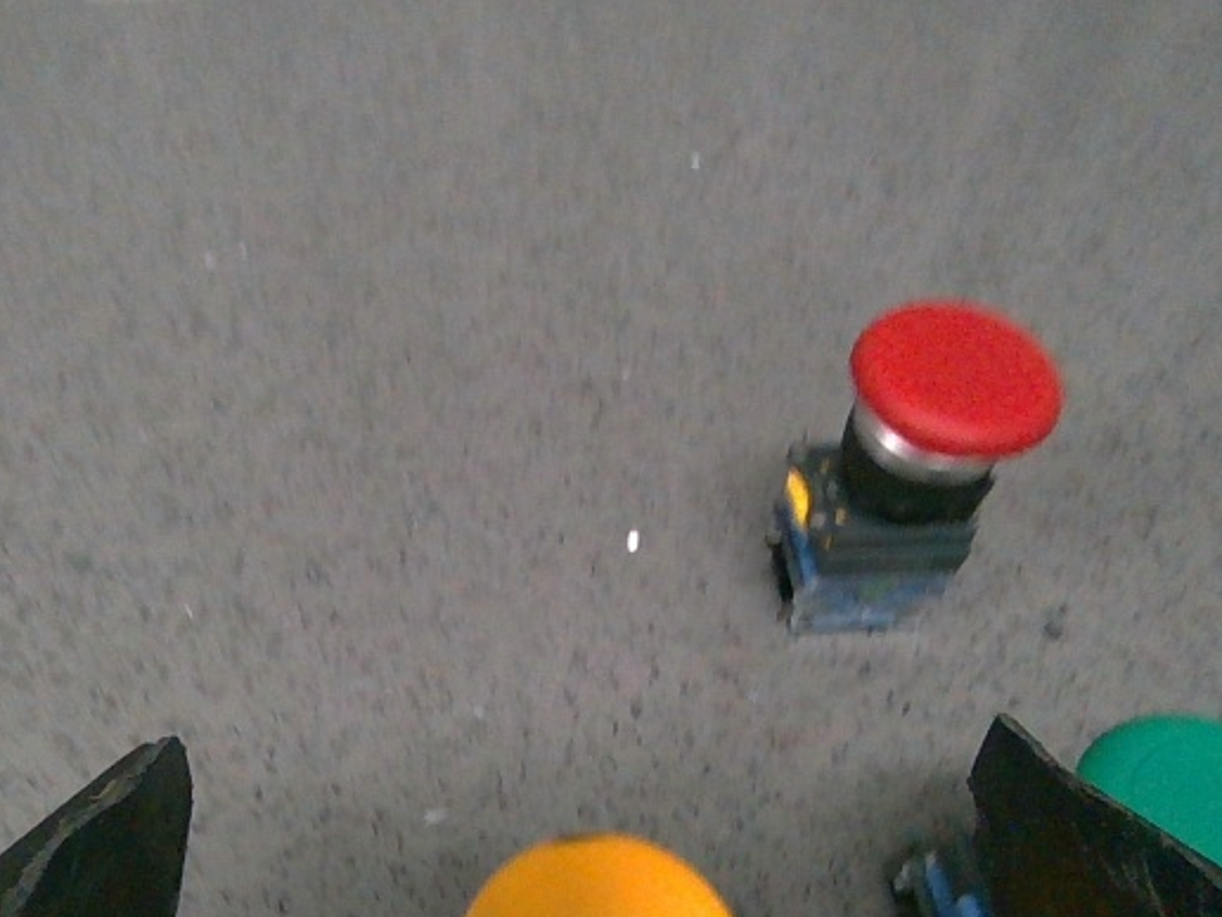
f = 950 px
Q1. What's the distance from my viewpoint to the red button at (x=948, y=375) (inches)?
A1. It's 6.8 inches away.

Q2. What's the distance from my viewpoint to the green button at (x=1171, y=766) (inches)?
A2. It's 5.3 inches away.

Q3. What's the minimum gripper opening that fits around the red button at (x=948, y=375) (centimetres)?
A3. Somewhere near 3.8 centimetres.

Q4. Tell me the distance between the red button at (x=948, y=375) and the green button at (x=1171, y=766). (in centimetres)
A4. I get 7.5 centimetres.

